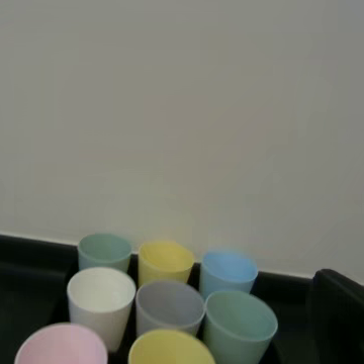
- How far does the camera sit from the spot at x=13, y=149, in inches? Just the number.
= 18.7
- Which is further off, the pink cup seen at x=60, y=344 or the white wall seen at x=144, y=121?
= white wall
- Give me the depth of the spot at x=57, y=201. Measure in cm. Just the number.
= 50.1
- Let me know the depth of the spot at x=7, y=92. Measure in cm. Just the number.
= 44.8
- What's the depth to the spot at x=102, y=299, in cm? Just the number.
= 39.4
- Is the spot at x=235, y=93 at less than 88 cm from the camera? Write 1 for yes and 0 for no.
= 1
